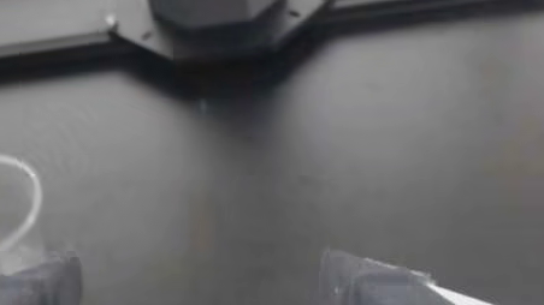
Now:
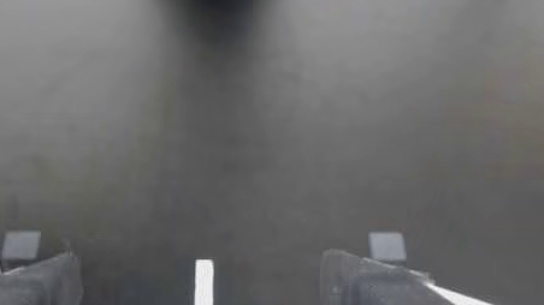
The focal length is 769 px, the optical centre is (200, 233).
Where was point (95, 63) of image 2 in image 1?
[124, 192]
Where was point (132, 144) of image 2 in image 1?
[165, 267]
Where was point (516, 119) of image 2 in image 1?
[529, 196]
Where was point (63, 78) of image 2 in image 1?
[96, 211]
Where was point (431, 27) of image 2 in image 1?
[436, 115]
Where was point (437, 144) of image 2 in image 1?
[454, 231]
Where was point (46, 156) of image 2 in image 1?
[87, 288]
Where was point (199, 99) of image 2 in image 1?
[223, 215]
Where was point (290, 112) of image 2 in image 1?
[310, 217]
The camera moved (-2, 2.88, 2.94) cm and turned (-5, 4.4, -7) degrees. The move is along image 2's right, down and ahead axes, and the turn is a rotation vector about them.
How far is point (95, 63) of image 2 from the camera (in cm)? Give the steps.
Same point in image 1: (124, 192)
Lens distortion: small
Without the rotation = (124, 192) rotated by (5, -4.4, 7) degrees = (73, 111)
Disparity in y = 111 - 63 = 48 px
Pixels from centre = 111 - 233 = -122 px
Depth = (focal length · move down - pixels from centre · move ahead) / disparity = (769 · 2.88 - (-122) · 2.94) / 48 = (2214.72 - (-358.68)) / 48 = 2573.4 / 48 = 53.6 cm
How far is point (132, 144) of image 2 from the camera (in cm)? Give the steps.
Same point in image 1: (165, 267)
Lens distortion: small
Without the rotation = (165, 267) rotated by (5, -4.4, 7) degrees = (106, 192)
Disparity in y = 192 - 144 = 48 px
Pixels from centre = 192 - 233 = -41 px
Depth = (focal length · move down - pixels from centre · move ahead) / disparity = (769 · 2.88 - (-41) · 2.94) / 48 = (2214.72 - (-120.54)) / 48 = 2335.26 / 48 = 48.7 cm
